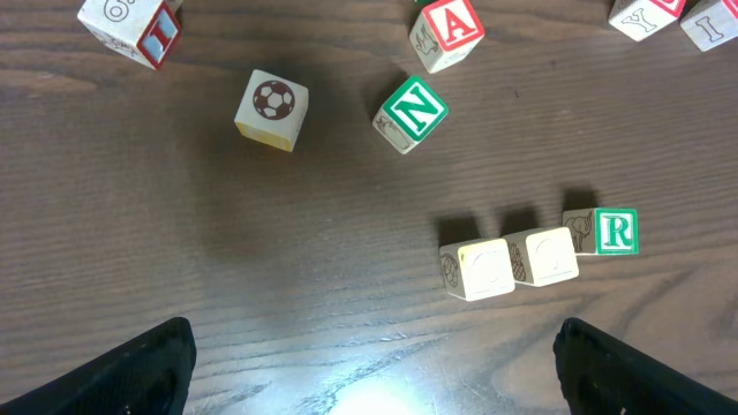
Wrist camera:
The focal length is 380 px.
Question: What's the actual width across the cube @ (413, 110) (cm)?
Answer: Approximately 3.9 centimeters.

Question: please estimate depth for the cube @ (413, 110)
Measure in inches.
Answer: Approximately 8.2 inches.

